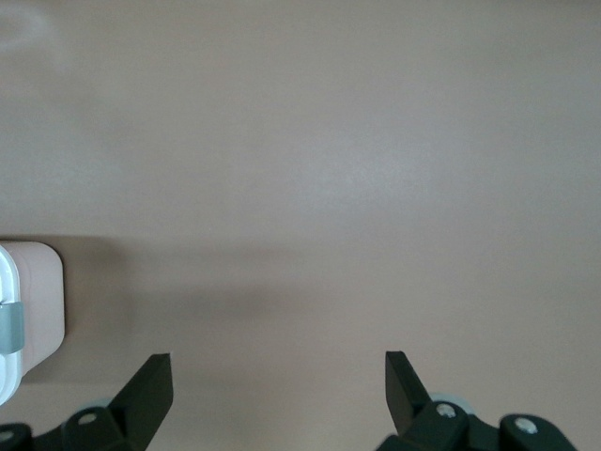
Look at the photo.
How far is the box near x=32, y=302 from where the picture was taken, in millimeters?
I'd say 511 mm.
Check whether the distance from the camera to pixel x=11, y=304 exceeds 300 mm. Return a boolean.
True
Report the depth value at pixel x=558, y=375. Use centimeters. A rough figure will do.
Close to 61 cm.
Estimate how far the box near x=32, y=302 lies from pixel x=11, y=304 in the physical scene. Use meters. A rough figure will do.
It comes to 0.05 m.
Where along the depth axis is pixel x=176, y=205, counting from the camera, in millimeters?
603 mm, roughly.
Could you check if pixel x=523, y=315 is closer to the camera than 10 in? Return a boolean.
False
